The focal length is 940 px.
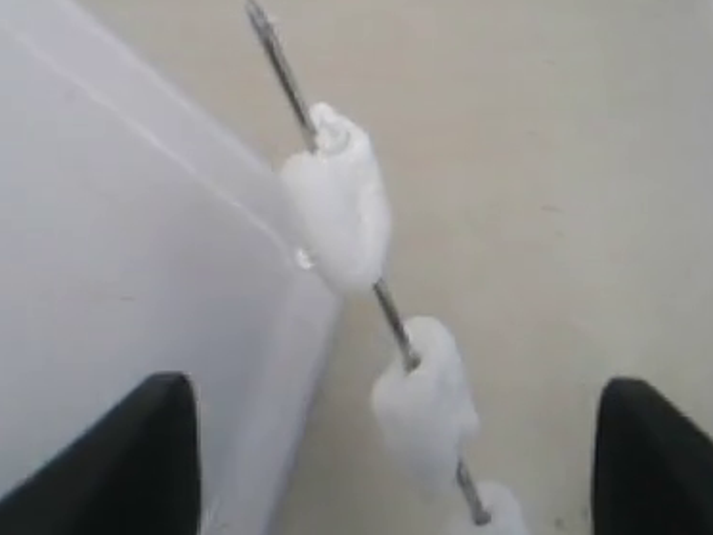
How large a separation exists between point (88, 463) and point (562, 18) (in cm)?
50.7

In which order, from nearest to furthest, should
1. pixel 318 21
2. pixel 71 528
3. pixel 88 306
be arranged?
pixel 71 528, pixel 88 306, pixel 318 21

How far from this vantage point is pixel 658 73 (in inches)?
25.16

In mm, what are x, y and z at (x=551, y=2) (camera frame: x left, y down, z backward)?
(-115, -156, -543)

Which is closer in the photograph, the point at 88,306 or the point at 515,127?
the point at 88,306

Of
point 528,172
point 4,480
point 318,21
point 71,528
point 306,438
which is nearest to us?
point 71,528

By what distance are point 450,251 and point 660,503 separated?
1.042 feet

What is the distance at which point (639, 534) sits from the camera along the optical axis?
0.104 meters

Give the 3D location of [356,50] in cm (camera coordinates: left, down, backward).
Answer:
(0.0, -9.3, -39.5)

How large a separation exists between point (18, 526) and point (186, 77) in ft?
0.835

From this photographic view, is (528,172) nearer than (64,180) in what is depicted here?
No

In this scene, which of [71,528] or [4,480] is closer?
[71,528]

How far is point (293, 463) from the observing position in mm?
314

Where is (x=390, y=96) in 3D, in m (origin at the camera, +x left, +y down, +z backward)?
(-0.015, -0.075, -0.407)

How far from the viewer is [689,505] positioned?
9.0 centimetres

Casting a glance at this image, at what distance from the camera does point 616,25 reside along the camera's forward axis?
0.603 metres

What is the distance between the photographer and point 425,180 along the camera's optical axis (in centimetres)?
41.2

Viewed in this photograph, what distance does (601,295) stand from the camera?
0.506 m

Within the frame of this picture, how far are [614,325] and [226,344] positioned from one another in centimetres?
27.3

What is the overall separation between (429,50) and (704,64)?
0.362 meters

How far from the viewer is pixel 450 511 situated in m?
0.375

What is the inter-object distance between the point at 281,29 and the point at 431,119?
0.092 metres

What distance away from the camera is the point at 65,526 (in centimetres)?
8.4
